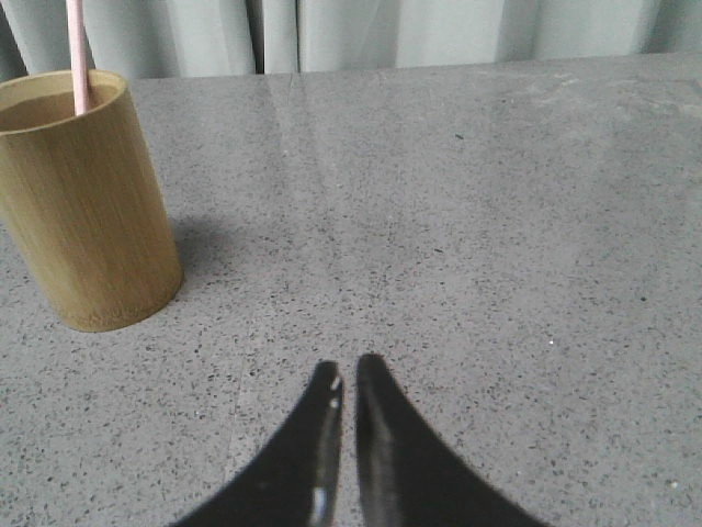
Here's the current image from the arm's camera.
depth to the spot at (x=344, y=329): 31.3 cm
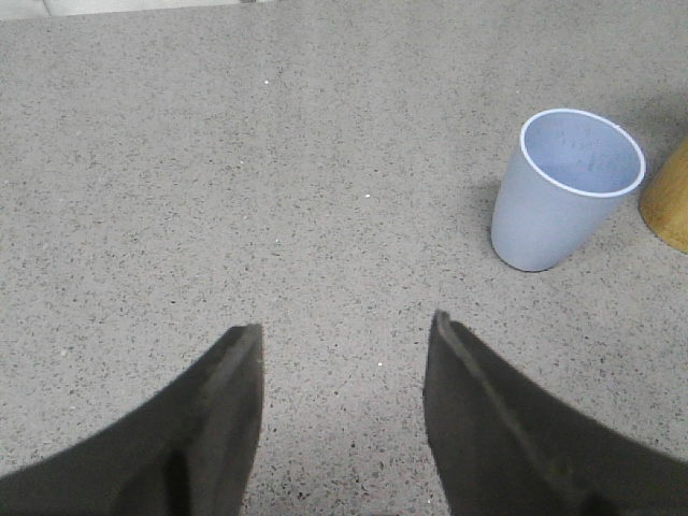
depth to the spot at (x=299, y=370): 34.5 cm
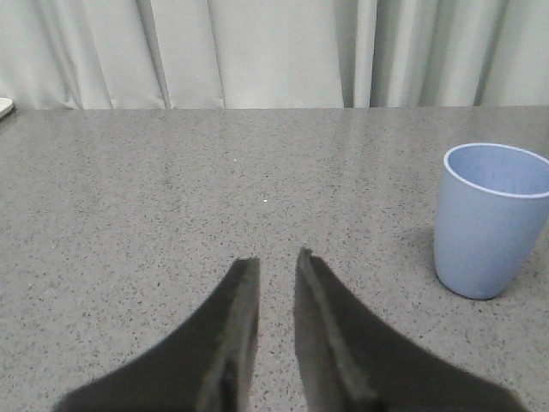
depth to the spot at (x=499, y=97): 71.5 cm
